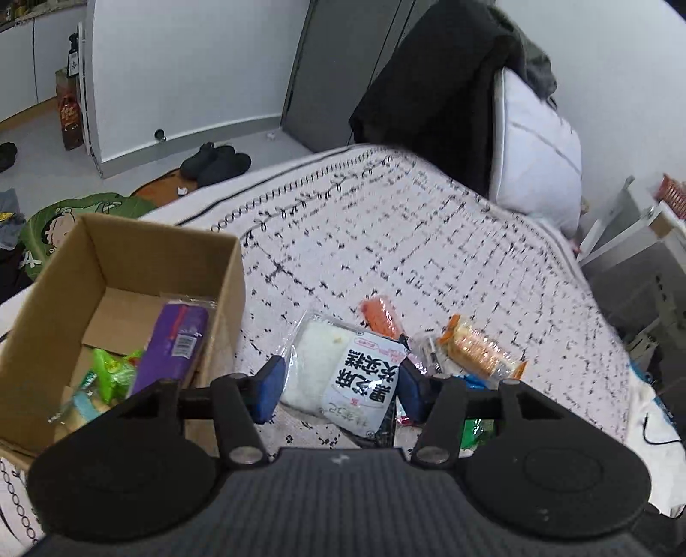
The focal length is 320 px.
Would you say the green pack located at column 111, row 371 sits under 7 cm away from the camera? nope
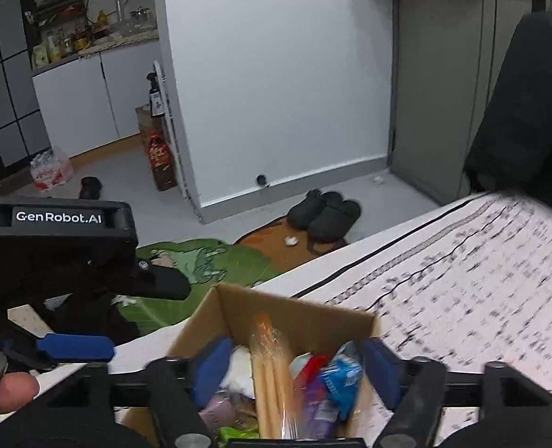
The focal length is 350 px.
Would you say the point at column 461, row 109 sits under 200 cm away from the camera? yep
